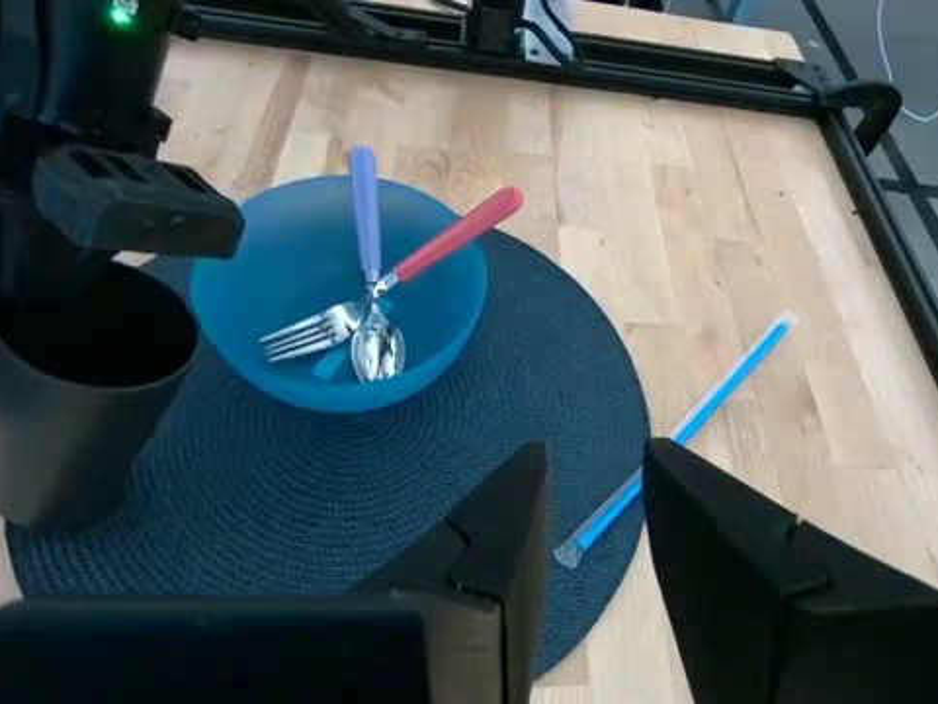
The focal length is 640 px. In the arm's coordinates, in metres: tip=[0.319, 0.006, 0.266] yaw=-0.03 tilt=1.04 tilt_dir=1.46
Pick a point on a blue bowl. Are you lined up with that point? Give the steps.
Blue bowl: pixel (339, 294)
Going straight down, the gripper lands: below the picture
Gap right in the picture ≈ -0.117 m
Gap up in the picture ≈ 0.256 m
Picture right, in the arm's axes = (cos(yaw), sin(yaw)) = (cos(-0.03), sin(-0.03)) = (1.000, -0.030)
Picture up, in the arm's axes = (-sin(yaw), cos(yaw)) = (0.030, 1.000)
Move = gap right · picture right + gap up · picture up = -0.117 · (1.000, -0.030) + 0.256 · (0.030, 1.000) = (-0.109, 0.260) m
New position = tip + move = (0.319, 0.006) + (-0.109, 0.260) = (0.210, 0.266) m
Length of the move = √((-0.109)² + 0.260²) = 0.282 m
Lined up (within 0.02 m)? 0.282 ≥ 0.02, so no
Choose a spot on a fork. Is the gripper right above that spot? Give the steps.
Fork: pixel (305, 333)
Going straight down, the gripper lands: below the picture
Gap right in the picture ≈ -0.130 m
Gap up in the picture ≈ 0.215 m
Picture right, in the arm's axes = (cos(yaw), sin(yaw)) = (cos(-0.03), sin(-0.03)) = (1.000, -0.030)
Picture up, in the arm's axes = (-sin(yaw), cos(yaw)) = (0.030, 1.000)
Move = gap right · picture right + gap up · picture up = -0.130 · (1.000, -0.030) + 0.215 · (0.030, 1.000) = (-0.124, 0.219) m
New position = tip + move = (0.319, 0.006) + (-0.124, 0.219) = (0.195, 0.225) m
Length of the move = √((-0.124)² + 0.219²) = 0.252 m
Lined up (within 0.02 m)? 0.252 ≥ 0.02, so no
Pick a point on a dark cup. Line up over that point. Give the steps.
Dark cup: pixel (77, 399)
Going straight down, the gripper lands: below the picture
Gap right in the picture ≈ -0.179 m
Gap up in the picture ≈ 0.089 m
Picture right, in the arm's axes = (cos(yaw), sin(yaw)) = (cos(-0.03), sin(-0.03)) = (1.000, -0.030)
Picture up, in the arm's axes = (-sin(yaw), cos(yaw)) = (0.030, 1.000)
Move = gap right · picture right + gap up · picture up = -0.179 · (1.000, -0.030) + 0.089 · (0.030, 1.000) = (-0.176, 0.094) m
New position = tip + move = (0.319, 0.006) + (-0.176, 0.094) = (0.143, 0.100) m
Length of the move = √((-0.176)² + 0.094²) = 0.200 m
Lined up before the move (within 0.02 m)? 0.200 ≥ 0.02, so no
